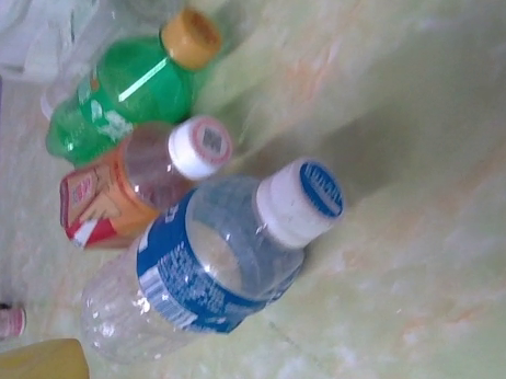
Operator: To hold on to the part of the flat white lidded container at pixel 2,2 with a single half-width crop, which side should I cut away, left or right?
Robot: right
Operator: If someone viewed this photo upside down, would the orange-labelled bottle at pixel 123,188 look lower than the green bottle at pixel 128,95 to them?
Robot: no
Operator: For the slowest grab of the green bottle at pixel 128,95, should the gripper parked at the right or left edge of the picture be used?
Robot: right
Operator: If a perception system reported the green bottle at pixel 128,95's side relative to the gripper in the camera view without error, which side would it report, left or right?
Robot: left
